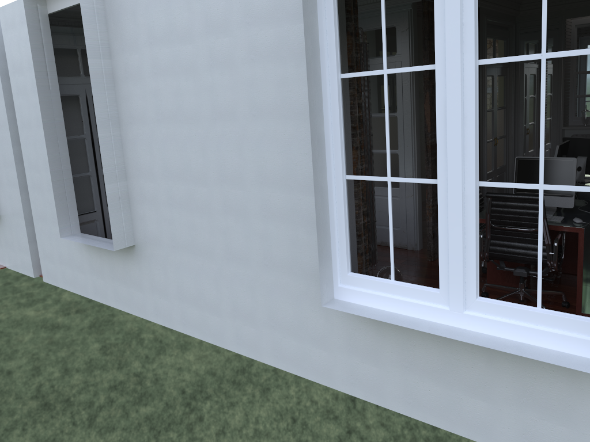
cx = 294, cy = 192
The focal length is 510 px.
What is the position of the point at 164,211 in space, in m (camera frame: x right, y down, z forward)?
(-1.06, 0.15, 4.13)

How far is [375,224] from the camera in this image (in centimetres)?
469

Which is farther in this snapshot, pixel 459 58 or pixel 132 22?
pixel 132 22

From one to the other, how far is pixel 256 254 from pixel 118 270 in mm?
1874

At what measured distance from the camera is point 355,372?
3166 mm

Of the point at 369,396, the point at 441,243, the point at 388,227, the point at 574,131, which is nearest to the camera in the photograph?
the point at 441,243

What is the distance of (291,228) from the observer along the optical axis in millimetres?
3287

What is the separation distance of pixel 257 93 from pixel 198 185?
0.93m

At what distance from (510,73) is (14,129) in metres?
6.52

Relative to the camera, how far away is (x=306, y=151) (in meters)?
3.09

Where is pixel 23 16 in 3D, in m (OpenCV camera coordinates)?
(-2.67, -1.73, 5.02)

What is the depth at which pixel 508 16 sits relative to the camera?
7.02 meters

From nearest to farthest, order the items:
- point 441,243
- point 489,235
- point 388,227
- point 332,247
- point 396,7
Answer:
point 441,243, point 332,247, point 489,235, point 396,7, point 388,227

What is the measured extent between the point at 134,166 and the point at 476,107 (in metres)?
2.94

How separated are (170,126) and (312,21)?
1.64 m

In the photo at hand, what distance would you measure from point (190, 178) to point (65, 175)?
5.92 feet

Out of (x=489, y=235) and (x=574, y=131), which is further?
(x=574, y=131)

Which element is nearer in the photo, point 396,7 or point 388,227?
point 396,7

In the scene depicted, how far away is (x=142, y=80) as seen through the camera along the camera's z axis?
4.00 m

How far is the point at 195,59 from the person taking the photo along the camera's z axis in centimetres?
357

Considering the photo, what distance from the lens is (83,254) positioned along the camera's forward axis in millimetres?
5142

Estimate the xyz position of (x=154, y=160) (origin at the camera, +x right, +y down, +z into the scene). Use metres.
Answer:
(-1.12, -0.26, 4.09)

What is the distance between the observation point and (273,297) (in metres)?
3.51
